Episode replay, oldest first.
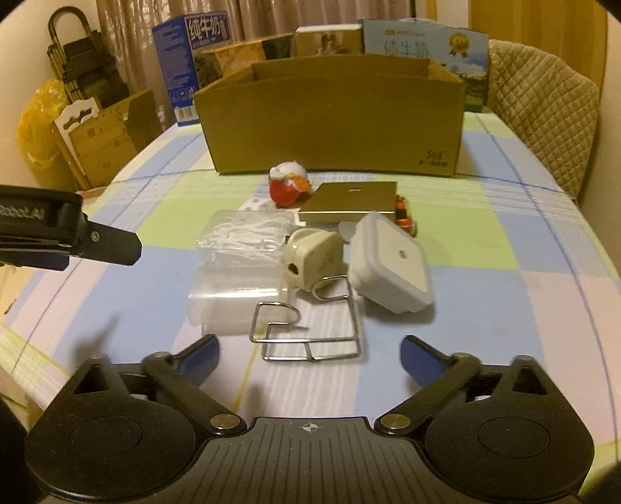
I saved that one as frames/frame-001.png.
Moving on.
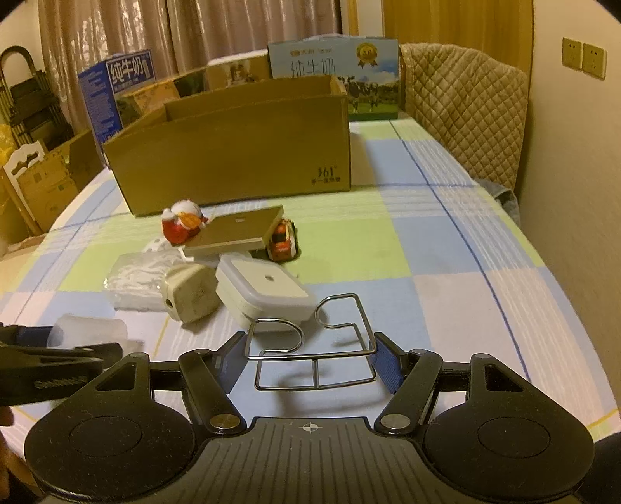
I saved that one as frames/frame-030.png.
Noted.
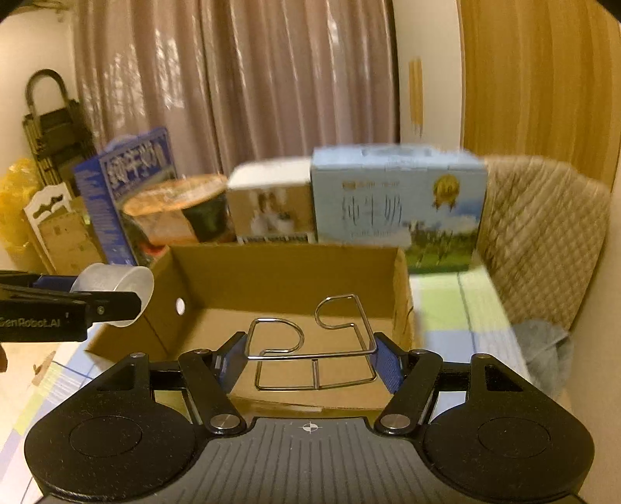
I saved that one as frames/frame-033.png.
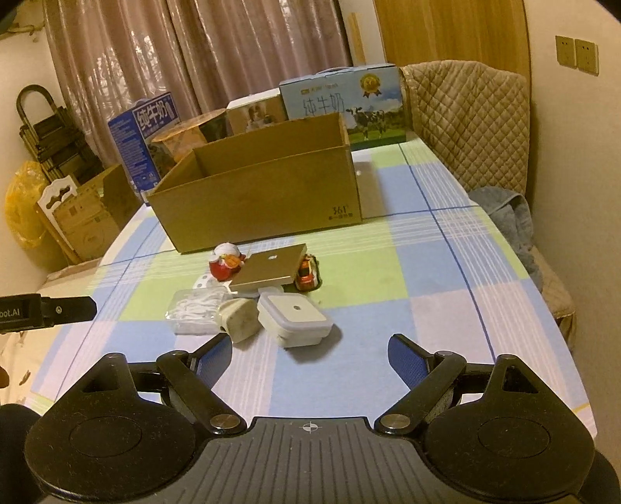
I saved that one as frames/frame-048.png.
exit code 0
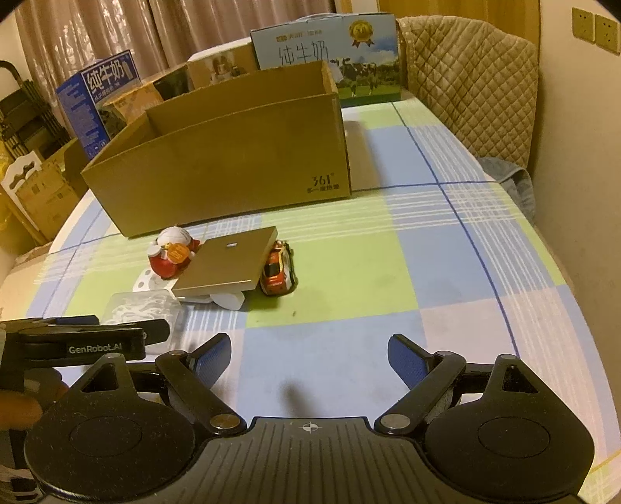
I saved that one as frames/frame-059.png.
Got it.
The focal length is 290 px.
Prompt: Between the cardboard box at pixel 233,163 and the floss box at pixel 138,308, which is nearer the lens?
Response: floss box

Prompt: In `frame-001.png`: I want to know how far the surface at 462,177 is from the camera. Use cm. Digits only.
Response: 33.0

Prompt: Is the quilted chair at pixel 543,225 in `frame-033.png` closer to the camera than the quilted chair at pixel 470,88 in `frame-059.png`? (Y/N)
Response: Y

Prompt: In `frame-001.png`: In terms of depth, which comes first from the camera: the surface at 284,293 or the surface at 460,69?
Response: surface at 284,293

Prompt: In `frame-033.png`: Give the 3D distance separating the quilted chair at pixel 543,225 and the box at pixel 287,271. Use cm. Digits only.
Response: 53.9

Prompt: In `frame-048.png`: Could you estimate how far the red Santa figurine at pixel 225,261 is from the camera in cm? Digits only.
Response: 37.2

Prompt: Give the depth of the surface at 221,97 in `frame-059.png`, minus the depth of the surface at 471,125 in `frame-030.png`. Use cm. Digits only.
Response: -23.3

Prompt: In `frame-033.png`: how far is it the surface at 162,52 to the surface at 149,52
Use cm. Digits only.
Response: 10.1

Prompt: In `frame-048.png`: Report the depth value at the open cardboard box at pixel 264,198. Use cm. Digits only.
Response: 40.9

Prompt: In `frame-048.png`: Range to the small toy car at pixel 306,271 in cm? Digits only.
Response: 35.7

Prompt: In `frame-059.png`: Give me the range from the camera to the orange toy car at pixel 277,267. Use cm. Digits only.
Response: 25.4

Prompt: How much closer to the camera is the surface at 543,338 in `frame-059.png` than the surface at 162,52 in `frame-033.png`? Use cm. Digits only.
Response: 85.3

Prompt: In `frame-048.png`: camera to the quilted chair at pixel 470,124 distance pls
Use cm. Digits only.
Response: 65.2

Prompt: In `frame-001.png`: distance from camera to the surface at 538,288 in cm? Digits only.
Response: 20.2

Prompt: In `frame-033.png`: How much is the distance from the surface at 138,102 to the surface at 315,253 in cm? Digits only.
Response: 154.9

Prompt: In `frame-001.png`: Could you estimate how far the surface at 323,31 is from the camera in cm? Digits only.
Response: 42.8

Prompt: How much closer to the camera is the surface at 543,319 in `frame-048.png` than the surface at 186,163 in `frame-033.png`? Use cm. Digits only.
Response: 115.7

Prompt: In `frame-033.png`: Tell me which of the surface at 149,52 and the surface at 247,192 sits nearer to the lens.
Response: surface at 247,192

